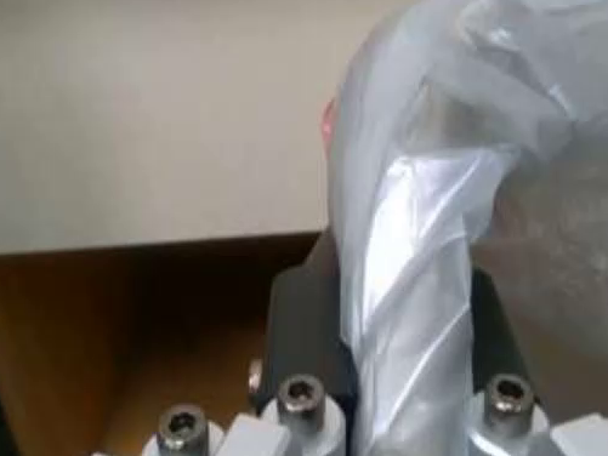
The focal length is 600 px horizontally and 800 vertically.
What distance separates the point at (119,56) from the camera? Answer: Around 29.5 centimeters
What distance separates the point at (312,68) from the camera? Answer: Around 29.4 centimeters
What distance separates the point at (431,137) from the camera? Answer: Around 11.6 centimeters
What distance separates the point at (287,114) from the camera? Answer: Around 30.4 centimeters
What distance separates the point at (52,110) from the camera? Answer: Around 30.9 centimeters
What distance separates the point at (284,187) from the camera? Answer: Around 32.2 centimeters
